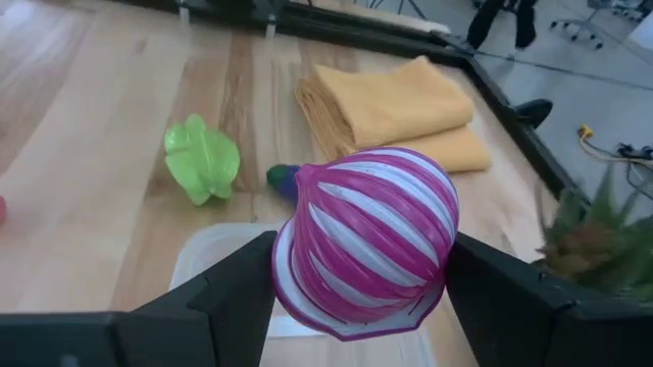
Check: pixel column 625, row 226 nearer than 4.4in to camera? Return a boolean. False
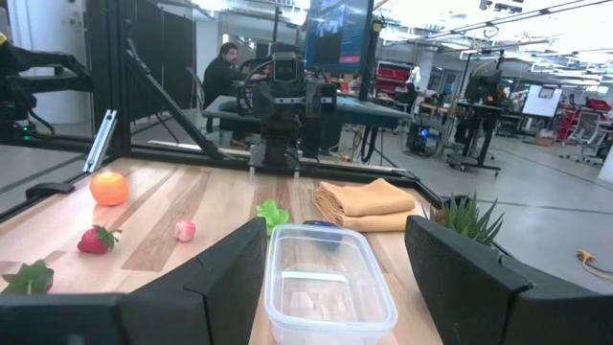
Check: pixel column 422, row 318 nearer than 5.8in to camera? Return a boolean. False
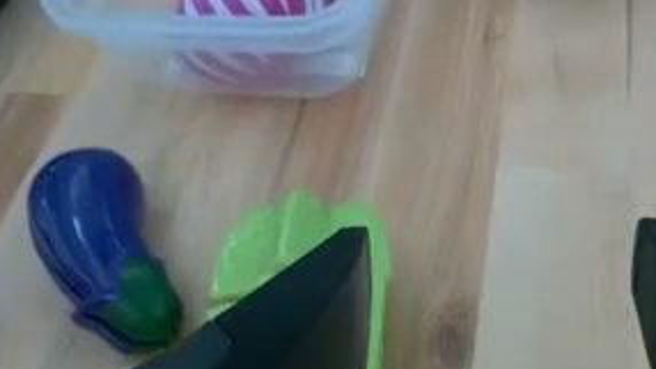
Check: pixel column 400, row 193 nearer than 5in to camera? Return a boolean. False
